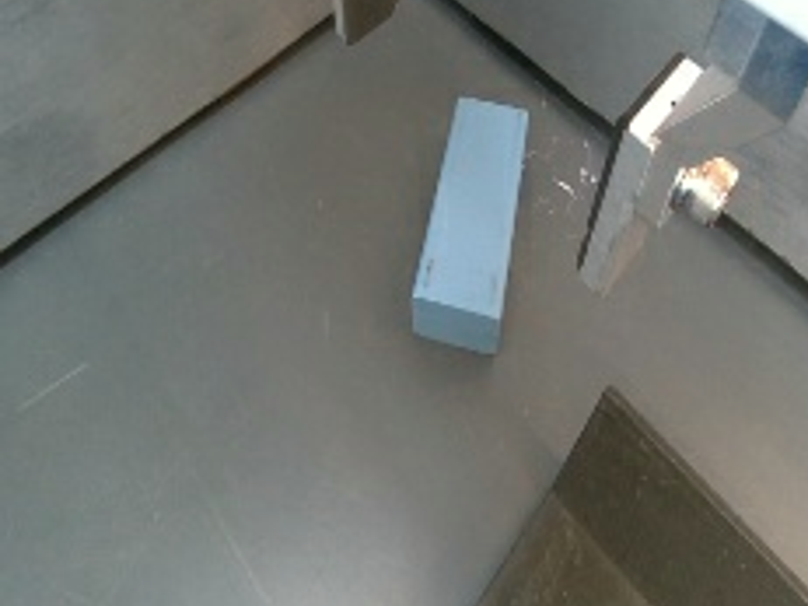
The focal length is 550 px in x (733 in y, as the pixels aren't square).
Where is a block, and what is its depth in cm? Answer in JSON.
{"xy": [466, 222], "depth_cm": 26.1}
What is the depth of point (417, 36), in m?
0.36
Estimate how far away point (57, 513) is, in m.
0.22
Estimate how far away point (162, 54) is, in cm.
30.8
